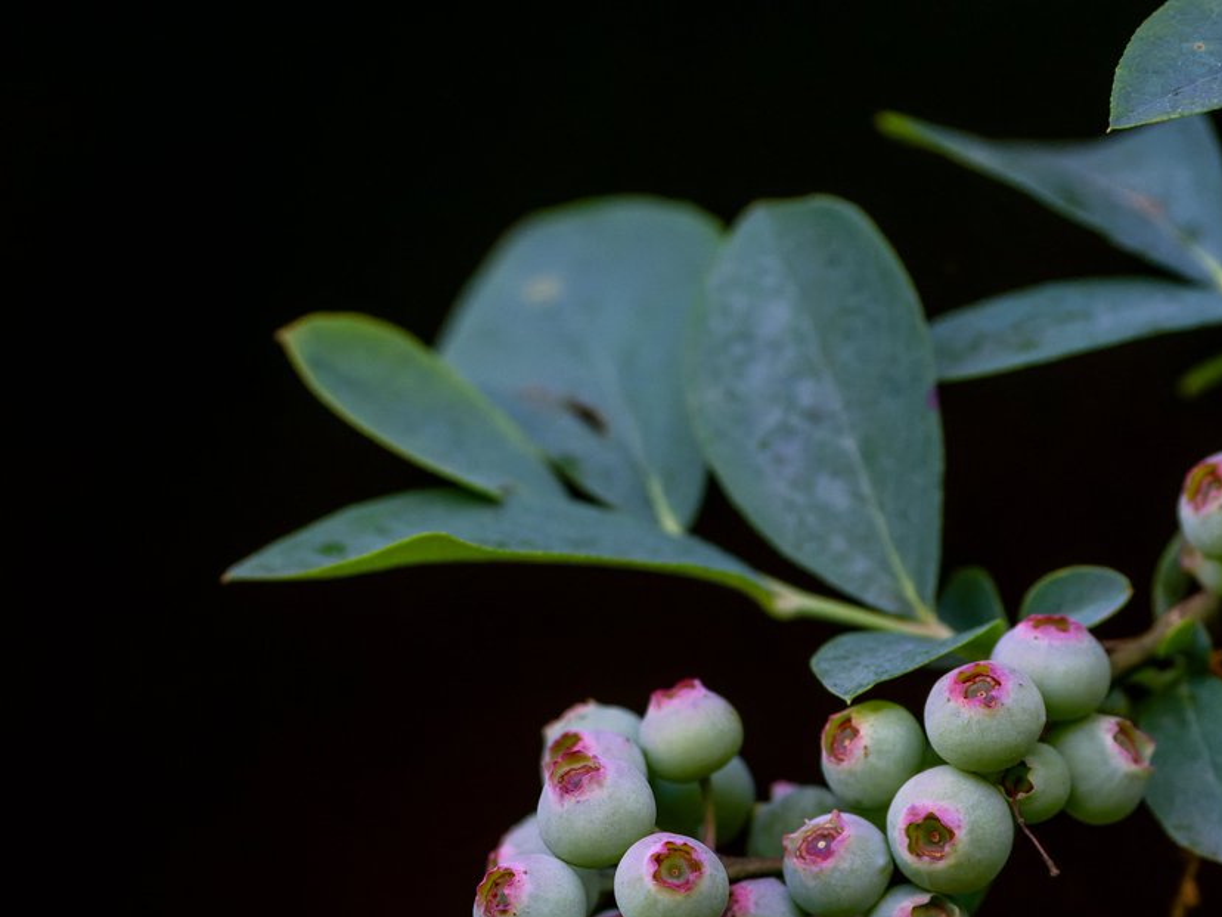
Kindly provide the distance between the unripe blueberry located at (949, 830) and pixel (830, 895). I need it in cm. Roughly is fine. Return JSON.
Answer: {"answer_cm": 1}
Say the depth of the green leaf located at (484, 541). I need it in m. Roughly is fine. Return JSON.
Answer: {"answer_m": 0.23}
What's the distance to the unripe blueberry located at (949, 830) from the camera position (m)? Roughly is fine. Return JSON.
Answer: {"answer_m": 0.20}
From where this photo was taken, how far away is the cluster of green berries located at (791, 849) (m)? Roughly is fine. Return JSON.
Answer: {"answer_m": 0.21}
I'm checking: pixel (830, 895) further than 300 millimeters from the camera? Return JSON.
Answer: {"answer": false}
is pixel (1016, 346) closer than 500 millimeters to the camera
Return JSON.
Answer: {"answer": true}
